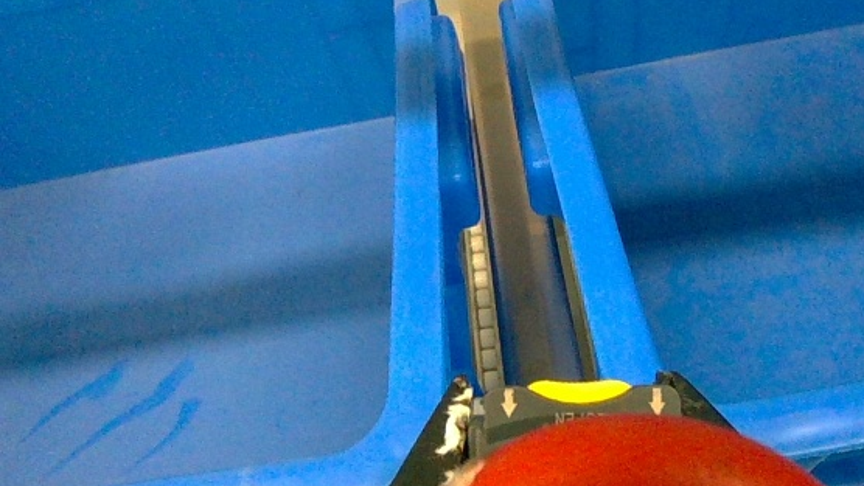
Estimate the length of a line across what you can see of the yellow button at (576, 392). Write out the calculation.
Physical span ≈ 1.3 cm
Opposite edges: (533, 392), (625, 392)
Apparent span = 625 - 533 = 92 px
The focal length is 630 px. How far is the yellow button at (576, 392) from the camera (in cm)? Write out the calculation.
Distance = focal length * physical span / apparent span = 630 * 1.3 / 92 = 8.9 cm
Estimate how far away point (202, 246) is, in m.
0.410
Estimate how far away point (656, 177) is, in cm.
39.1
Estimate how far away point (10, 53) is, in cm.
37.4
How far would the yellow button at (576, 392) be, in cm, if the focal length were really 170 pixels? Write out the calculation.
Distance = focal length * physical span / apparent span = 170 * 1.3 / 92 = 2.4 cm
